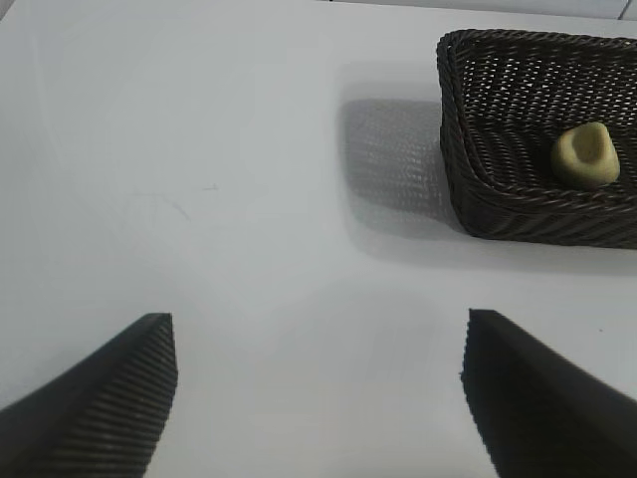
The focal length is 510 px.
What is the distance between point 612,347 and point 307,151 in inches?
11.94

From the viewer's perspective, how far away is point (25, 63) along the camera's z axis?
54.2cm

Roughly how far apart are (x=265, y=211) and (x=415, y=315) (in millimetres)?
154

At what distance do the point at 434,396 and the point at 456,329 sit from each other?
0.057 m

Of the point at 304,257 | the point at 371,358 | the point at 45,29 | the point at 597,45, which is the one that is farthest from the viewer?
the point at 45,29

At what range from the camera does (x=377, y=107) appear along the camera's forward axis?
0.543 meters

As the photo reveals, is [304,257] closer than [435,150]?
Yes

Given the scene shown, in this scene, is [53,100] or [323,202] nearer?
[323,202]

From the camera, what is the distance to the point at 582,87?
0.500m

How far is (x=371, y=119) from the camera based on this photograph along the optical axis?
0.531m

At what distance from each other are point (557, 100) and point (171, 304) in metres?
0.409

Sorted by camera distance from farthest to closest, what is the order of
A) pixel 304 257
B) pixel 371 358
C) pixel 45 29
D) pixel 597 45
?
pixel 45 29 > pixel 597 45 > pixel 304 257 > pixel 371 358

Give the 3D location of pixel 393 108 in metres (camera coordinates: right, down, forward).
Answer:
(0.073, -0.125, 0.544)

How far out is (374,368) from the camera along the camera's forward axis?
1.201 ft

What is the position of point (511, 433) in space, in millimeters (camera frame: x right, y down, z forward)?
(37, 42, 104)

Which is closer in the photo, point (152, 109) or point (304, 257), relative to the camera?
point (304, 257)

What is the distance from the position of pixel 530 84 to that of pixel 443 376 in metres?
0.298

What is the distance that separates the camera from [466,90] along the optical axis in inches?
19.53

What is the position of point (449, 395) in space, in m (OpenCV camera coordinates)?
(0.087, 0.118, 0.358)

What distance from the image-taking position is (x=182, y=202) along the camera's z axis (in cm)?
44.5

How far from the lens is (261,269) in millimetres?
409

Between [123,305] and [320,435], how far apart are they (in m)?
0.172

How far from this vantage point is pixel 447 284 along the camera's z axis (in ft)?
1.359
